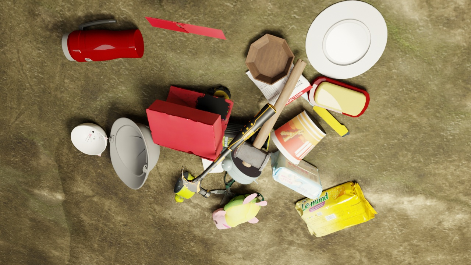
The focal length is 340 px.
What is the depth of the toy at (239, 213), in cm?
118.3
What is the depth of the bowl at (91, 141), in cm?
111.0
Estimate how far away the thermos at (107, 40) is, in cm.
91.9
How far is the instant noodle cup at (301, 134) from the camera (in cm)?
99.9
